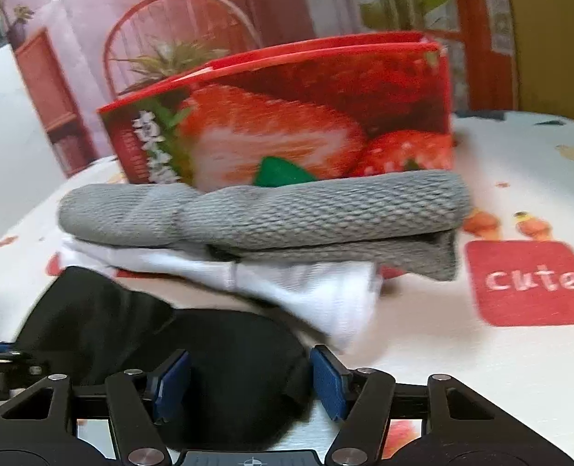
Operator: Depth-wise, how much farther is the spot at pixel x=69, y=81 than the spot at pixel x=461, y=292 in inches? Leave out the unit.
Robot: 22.7
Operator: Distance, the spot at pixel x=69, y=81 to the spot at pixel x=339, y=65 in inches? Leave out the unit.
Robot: 35.4
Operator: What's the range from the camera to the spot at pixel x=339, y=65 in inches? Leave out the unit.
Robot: 8.1
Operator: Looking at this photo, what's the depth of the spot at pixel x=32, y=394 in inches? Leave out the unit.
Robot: 2.5
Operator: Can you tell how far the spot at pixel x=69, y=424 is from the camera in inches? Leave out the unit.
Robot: 2.2
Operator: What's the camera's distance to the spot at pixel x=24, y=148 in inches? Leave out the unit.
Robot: 38.8
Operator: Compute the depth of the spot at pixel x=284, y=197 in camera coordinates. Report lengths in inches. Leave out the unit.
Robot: 7.1
